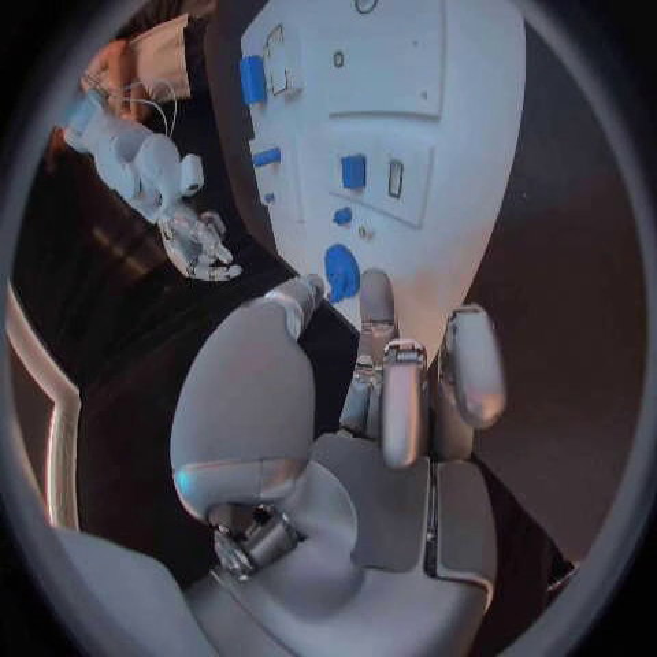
* **the surface at (304, 208) to the surface at (177, 334) straight line:** 105.5 centimetres
* **farthest of the surface at (177, 334) and the surface at (304, 208):** the surface at (177, 334)
* **the surface at (463, 242) range from camera:** 10.7 centimetres
* **camera-to-surface at (300, 263) distance:** 34.5 centimetres
* **more distant: the surface at (352, 292) or the surface at (320, 258):** the surface at (320, 258)
